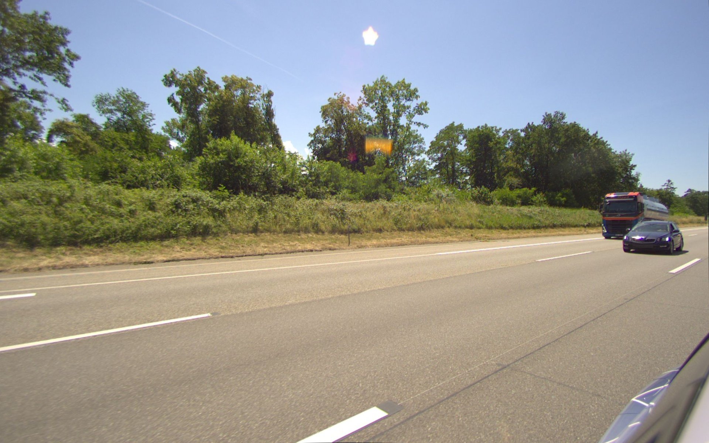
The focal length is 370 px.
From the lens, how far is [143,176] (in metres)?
23.7

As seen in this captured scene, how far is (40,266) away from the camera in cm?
1018

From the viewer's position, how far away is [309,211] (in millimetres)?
19956

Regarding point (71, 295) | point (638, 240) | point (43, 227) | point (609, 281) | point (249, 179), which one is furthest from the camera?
point (249, 179)

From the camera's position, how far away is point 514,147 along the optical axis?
72.6m

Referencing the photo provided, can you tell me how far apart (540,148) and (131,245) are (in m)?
66.7

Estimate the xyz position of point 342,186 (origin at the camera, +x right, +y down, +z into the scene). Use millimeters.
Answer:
(-562, -2460, 30299)

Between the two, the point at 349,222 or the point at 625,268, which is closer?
the point at 625,268

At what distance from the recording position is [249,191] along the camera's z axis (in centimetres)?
2081

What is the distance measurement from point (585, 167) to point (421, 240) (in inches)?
2274

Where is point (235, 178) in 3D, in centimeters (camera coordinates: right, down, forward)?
(-617, -198, 1968)

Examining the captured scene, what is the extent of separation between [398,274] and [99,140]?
3527 centimetres

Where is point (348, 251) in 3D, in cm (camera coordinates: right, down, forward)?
(-5, 147, 1627)

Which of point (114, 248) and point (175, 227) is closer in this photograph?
point (114, 248)

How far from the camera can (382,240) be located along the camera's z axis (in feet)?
64.9

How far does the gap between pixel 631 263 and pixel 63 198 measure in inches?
783

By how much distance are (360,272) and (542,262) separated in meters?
6.53

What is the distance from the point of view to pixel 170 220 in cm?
1459

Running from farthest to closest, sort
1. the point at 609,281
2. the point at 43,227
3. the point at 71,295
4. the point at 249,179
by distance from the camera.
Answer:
1. the point at 249,179
2. the point at 43,227
3. the point at 609,281
4. the point at 71,295

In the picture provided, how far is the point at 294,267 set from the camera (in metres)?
11.1

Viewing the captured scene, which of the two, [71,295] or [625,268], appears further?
[625,268]

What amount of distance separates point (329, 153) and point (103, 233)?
3638 cm

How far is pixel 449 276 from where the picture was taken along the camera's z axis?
9.18 meters
